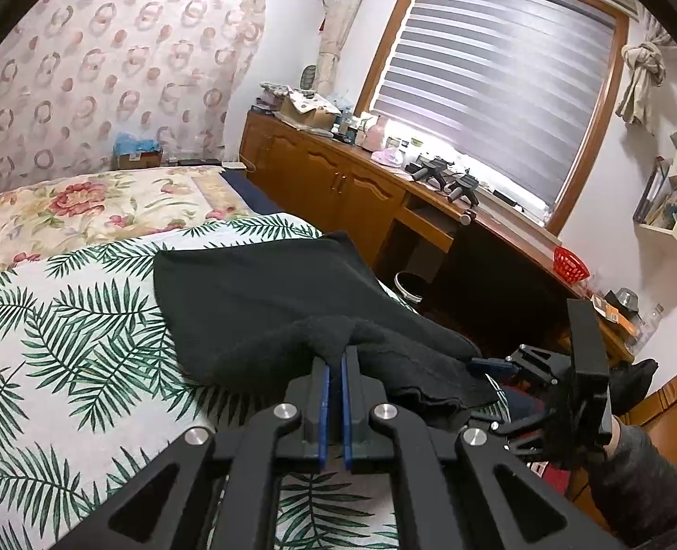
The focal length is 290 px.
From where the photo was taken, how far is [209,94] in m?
1.591

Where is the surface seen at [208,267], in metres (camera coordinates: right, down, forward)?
(-0.148, -0.009, 0.305)

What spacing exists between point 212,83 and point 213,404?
2128 millimetres

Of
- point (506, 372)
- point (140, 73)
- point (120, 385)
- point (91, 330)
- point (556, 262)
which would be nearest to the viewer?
point (120, 385)

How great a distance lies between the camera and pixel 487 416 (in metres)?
0.216

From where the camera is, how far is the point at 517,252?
635mm

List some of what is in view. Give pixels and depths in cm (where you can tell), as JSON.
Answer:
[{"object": "wooden cabinet run", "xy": [340, 178], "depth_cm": 148.9}, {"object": "floral quilt", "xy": [106, 202], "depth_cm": 80.5}, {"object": "palm-leaf bedspread", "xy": [73, 341]}, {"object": "red basket", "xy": [570, 263], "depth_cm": 95.1}, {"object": "bin", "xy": [411, 285], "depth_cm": 156.1}, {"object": "black garment", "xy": [265, 291], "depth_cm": 30.0}]

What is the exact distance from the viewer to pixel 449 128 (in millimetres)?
1459

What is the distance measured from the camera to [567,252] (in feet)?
3.426

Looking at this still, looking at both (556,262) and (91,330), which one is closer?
(91,330)

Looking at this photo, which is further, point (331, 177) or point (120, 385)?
point (331, 177)

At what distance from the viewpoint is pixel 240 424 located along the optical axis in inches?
7.71

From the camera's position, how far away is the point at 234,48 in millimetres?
1455

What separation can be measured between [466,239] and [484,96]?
1.164 metres

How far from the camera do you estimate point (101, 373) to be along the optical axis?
175mm

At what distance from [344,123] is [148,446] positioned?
1959 mm

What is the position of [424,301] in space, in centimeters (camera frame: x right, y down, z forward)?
(27.3, 8.4, 88.7)

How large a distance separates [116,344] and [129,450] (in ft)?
0.343
